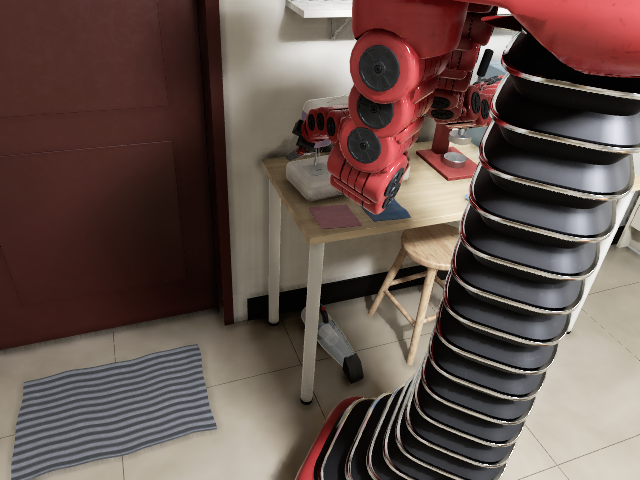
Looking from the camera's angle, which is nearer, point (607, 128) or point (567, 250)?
point (607, 128)

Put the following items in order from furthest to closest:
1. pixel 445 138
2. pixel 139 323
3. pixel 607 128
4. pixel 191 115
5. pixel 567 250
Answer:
pixel 139 323 → pixel 445 138 → pixel 191 115 → pixel 567 250 → pixel 607 128

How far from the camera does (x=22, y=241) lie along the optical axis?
5.838ft

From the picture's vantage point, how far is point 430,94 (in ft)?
2.41

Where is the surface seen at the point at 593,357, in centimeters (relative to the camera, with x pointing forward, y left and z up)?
(215.7, -113.2, -48.6)

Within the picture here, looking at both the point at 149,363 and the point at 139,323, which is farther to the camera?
the point at 139,323

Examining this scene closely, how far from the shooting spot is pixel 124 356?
6.602 ft

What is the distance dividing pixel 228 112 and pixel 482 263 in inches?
43.46

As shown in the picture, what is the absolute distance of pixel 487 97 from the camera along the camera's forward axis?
125.3 centimetres

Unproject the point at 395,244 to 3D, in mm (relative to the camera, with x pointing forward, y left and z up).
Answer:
(2286, -331, -20)

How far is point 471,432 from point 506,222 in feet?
1.56

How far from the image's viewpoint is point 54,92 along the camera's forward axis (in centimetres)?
155.9

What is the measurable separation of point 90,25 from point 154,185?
0.55 metres

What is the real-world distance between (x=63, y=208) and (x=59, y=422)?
721mm

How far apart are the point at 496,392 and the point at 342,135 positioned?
0.54 m

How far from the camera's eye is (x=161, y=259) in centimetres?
201.7

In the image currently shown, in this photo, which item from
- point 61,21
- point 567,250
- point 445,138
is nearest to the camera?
point 567,250

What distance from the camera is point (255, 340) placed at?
2.12 m

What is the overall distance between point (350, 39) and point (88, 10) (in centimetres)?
78.5

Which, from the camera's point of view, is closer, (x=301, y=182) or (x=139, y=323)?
(x=301, y=182)

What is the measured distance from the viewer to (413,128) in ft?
2.41

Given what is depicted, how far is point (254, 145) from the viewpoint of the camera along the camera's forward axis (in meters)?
1.78

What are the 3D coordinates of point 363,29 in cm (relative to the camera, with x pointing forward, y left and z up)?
(64.2, -5.4, 25.9)
